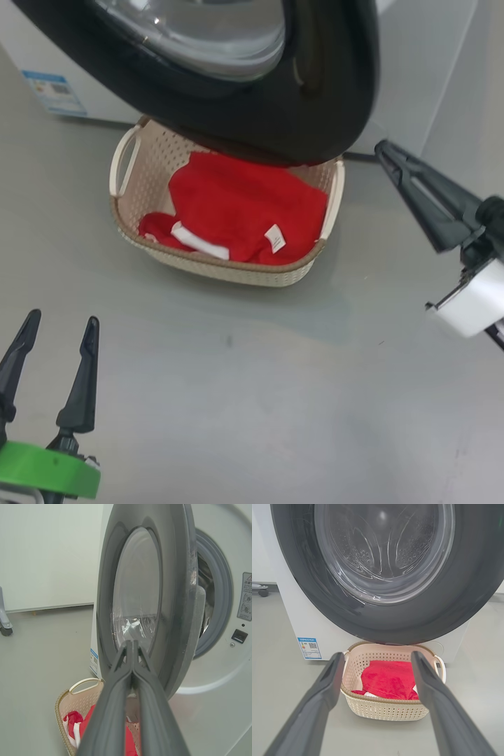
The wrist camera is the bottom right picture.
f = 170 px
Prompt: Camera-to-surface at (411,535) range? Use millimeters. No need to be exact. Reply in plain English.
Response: Close to 444 mm.

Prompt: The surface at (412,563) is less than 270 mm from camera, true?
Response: no

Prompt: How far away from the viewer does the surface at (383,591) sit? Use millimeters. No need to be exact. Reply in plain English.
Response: The surface at (383,591) sits about 495 mm away.

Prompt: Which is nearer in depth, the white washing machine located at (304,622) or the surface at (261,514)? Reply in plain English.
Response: That's the surface at (261,514).

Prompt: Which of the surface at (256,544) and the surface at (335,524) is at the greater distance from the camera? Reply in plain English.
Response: It's the surface at (256,544).

